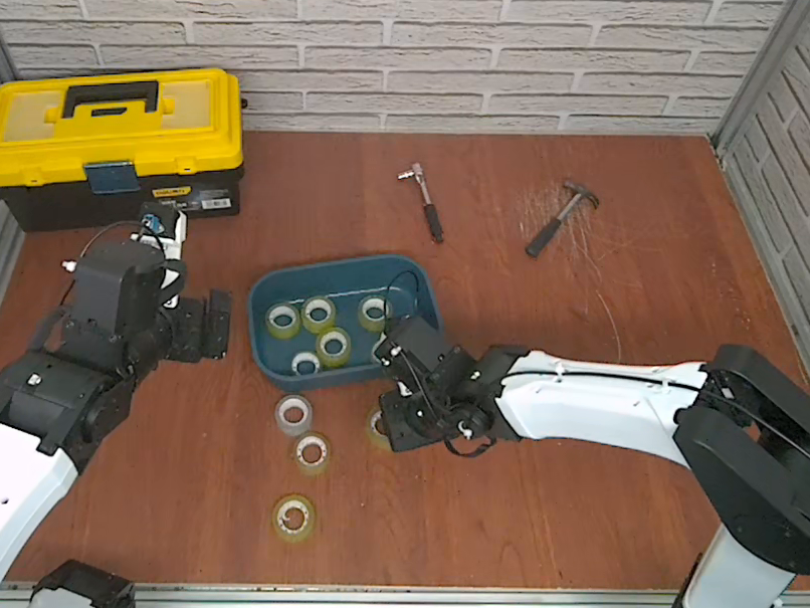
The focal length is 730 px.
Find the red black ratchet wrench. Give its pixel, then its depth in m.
(436, 230), 1.100 m
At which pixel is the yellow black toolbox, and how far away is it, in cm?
(57, 151), 99.0 cm
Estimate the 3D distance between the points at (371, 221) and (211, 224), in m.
0.244
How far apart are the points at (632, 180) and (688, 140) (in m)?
0.146
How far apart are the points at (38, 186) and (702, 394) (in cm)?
83.5
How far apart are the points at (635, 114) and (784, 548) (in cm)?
88.2
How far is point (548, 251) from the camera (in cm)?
108.1
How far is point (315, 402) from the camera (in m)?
0.922
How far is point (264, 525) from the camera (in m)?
0.840
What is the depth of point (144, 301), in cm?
56.9
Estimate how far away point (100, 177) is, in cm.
100.2
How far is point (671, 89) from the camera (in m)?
1.204
